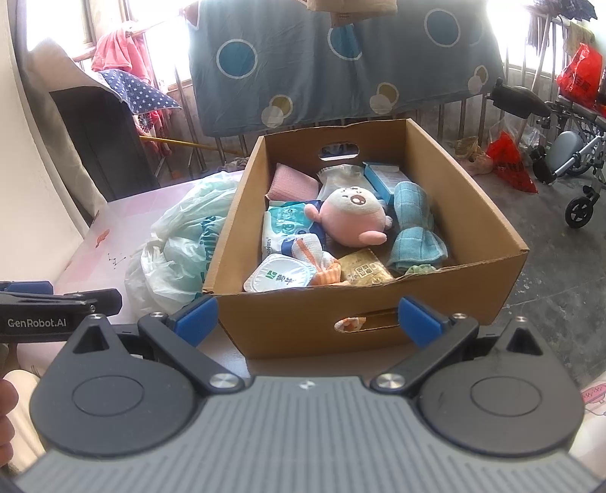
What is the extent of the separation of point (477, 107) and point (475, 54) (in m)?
0.334

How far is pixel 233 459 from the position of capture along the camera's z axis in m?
0.035

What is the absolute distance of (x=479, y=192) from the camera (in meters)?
0.280

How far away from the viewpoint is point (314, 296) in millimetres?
228

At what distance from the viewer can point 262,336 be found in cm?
26.4

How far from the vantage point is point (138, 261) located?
329mm

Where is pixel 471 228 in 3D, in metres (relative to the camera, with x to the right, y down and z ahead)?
(0.195, -0.008, 0.299)

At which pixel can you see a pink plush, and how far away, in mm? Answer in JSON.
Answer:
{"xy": [350, 216], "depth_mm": 372}

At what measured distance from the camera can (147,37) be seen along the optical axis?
1.150 meters

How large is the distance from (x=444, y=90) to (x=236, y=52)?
1.113 m

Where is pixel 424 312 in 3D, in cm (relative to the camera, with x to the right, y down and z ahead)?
(4.6, 3.1, 10.4)

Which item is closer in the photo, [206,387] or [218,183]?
[206,387]

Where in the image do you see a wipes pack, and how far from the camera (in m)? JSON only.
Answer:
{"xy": [282, 231], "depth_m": 0.392}

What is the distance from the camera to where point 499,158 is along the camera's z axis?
1182mm

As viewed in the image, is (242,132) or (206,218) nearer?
(206,218)

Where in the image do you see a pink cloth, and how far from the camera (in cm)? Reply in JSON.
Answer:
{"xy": [295, 186], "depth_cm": 50.2}

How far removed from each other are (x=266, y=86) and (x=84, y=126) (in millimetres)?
950

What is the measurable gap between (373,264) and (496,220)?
0.164m

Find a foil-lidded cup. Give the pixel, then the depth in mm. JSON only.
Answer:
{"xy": [278, 276], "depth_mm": 292}

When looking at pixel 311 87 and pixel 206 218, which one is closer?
pixel 206 218

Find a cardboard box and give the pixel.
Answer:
(378, 314)

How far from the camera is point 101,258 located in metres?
0.500

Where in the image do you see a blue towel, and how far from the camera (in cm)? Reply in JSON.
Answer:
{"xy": [414, 227], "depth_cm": 36.9}
